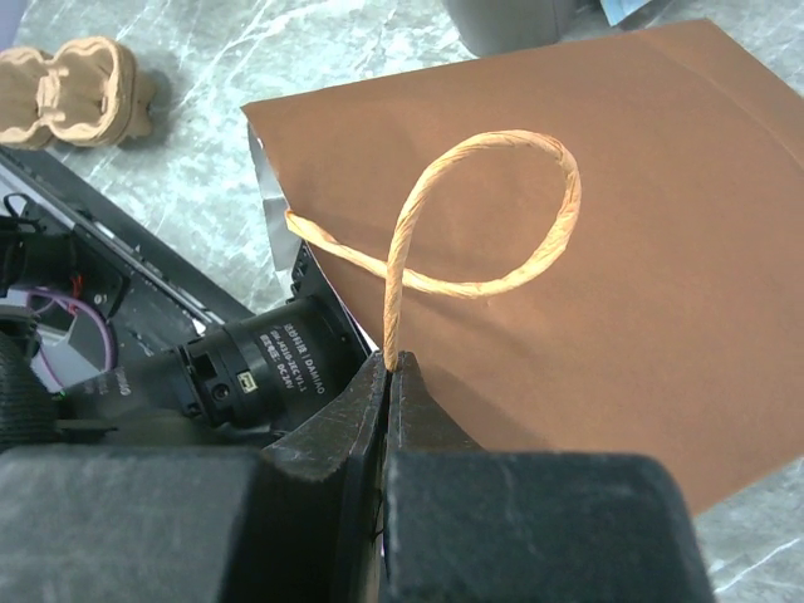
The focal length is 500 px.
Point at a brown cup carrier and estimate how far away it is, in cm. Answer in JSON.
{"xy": [84, 97], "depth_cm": 53.1}
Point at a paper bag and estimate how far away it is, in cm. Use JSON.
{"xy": [543, 367], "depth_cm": 16.9}
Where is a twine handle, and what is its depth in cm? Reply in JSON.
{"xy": [431, 285], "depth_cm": 16.4}
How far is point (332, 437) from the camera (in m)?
0.082
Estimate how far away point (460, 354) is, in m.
0.162
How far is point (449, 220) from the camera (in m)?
0.182
